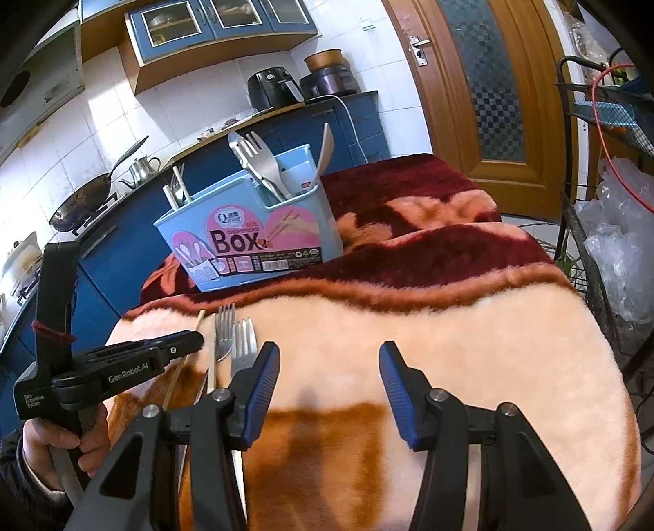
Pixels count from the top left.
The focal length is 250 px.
(1) Does the black air fryer at [271, 88] sit beyond the 1.4 metres mark from the camera?
Solution: No.
(2) the depth at the blue counter at [285, 122]? Tell me briefly.
Solution: Estimated at 0.853 metres.
(3) Give the depth of the kettle at [141, 167] relative to the camera. Tell me briefly.
Solution: About 0.804 metres.
(4) Find out if the point at [428, 257] is farther than 0.4 metres from the camera
Solution: No.
(5) Relative to the camera, is the point at [186, 194] nearer than the point at [192, 110]?
Solution: Yes.
(6) Which is closer: the point at [334, 179], the point at [419, 320]? Tell me briefly.
Solution: The point at [419, 320], by the look of it.
